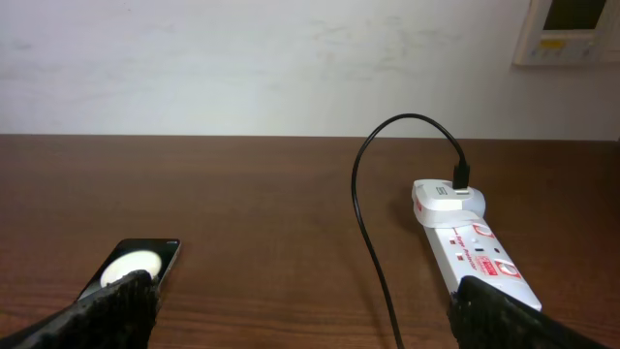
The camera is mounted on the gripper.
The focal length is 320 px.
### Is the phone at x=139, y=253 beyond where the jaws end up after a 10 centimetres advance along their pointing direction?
Yes

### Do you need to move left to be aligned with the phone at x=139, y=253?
Yes

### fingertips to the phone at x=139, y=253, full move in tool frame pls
18.5 centimetres left, then 14.9 centimetres down, then 20.1 centimetres forward

